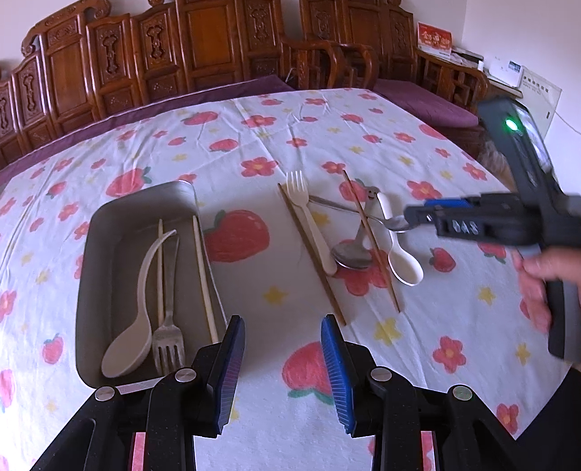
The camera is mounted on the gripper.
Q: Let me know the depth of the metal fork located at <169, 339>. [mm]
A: approx. 191mm
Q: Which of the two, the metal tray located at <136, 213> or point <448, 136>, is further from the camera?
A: point <448, 136>
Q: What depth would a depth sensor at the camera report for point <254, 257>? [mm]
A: approx. 275mm
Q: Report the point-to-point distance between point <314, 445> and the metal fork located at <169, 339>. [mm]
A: approx. 138mm
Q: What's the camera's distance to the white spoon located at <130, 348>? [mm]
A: approx. 176mm
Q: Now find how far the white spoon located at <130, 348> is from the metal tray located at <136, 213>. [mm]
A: approx. 164mm
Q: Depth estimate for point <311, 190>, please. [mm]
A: approx. 353mm
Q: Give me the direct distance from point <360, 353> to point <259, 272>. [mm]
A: approx. 184mm
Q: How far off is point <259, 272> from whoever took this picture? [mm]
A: approx. 263mm
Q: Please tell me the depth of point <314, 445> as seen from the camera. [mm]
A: approx. 154mm
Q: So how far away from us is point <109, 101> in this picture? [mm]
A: approx. 966mm
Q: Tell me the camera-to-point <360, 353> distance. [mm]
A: approx. 87mm
